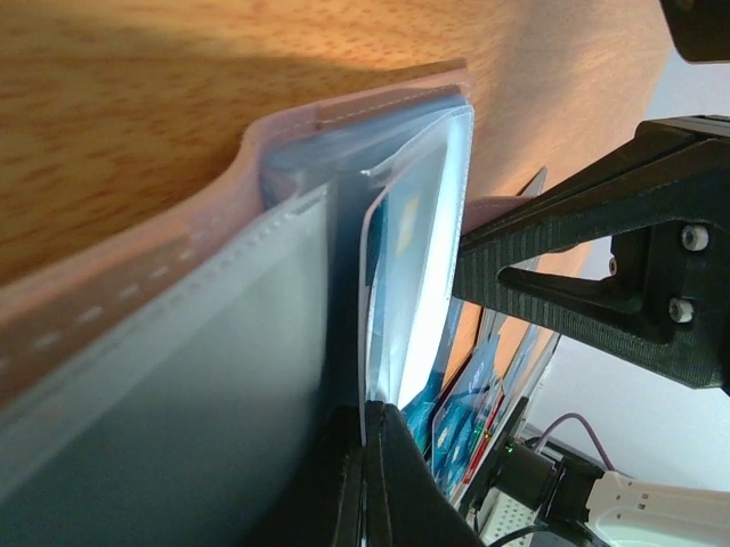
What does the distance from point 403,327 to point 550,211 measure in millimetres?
53

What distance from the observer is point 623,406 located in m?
0.774

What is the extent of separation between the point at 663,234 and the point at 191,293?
12.5 centimetres

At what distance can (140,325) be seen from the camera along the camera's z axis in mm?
57

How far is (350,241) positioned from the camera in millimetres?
86

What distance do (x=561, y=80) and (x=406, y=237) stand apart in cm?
12.8

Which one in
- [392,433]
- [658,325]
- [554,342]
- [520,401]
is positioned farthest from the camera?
[554,342]

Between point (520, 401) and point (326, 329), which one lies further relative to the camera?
point (520, 401)

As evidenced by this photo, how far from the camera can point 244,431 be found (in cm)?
7.6

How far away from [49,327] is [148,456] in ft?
0.078

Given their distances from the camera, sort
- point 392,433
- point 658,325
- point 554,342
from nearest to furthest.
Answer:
point 392,433 < point 658,325 < point 554,342

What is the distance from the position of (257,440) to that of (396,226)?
0.181 ft

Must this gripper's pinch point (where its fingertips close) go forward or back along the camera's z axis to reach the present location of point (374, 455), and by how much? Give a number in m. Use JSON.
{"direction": "back", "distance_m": 0.023}

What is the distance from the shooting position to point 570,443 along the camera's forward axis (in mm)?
863

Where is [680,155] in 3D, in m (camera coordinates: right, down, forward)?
(0.082, -0.030, 0.114)

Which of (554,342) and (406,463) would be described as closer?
(406,463)

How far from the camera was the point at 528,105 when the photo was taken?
0.163 metres

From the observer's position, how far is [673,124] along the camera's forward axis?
136 mm

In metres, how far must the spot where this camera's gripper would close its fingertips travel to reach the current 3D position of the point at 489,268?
0.063

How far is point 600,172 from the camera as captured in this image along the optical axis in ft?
0.428

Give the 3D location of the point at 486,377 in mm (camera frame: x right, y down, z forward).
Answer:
(79, 68, 281)

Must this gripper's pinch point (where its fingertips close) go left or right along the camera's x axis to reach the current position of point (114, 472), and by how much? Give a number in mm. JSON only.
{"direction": "left", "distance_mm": 33}

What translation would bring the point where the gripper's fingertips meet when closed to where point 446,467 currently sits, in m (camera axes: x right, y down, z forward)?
(0.051, 0.087, 0.177)

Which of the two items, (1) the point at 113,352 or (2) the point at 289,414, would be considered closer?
(1) the point at 113,352

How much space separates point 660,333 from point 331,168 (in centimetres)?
11.0

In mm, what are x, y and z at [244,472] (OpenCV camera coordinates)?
(-21, 36, 80)

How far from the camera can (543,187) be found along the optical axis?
23.2 centimetres
